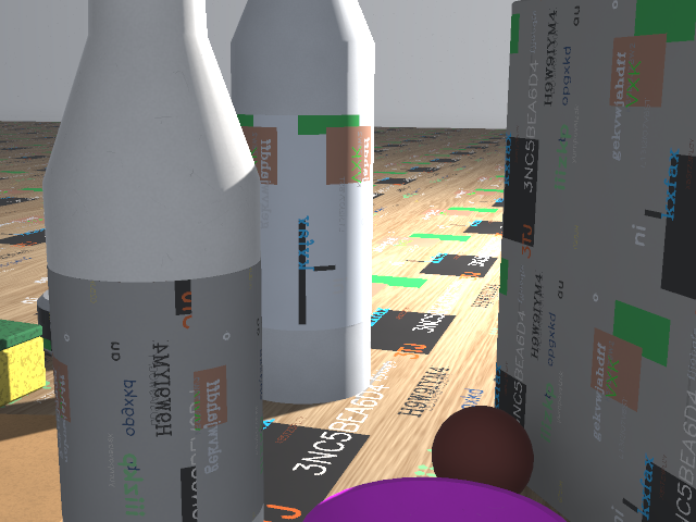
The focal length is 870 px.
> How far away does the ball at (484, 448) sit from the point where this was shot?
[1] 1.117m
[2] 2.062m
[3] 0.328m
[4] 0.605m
3
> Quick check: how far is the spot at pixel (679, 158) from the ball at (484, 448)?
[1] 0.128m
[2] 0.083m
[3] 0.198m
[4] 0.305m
1
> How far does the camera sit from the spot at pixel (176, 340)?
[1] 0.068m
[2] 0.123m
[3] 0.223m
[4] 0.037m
3
